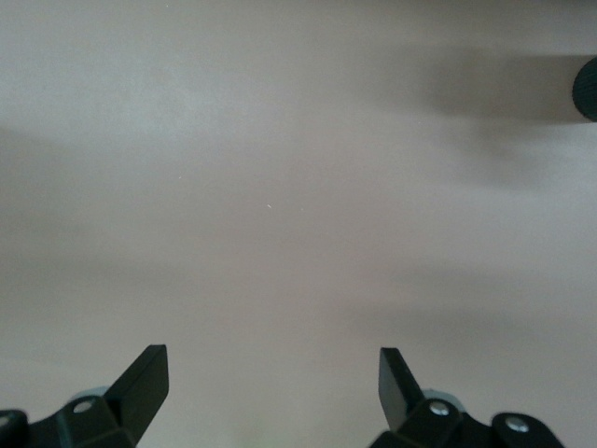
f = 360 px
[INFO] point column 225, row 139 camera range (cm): 56.6
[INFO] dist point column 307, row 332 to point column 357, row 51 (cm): 45.2
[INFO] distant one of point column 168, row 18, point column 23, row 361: point column 23, row 361
